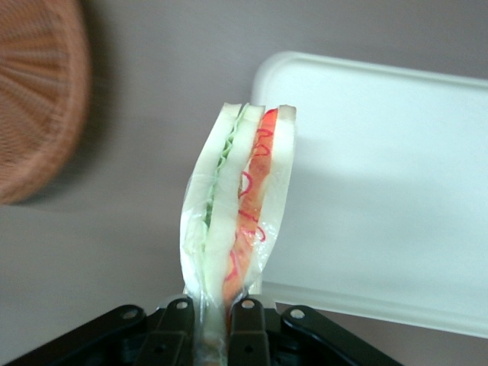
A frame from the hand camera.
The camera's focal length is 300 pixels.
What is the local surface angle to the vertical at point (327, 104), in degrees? 90 degrees.
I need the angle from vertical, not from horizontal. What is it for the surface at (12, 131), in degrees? 88 degrees.
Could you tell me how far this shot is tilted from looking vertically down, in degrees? 15 degrees.
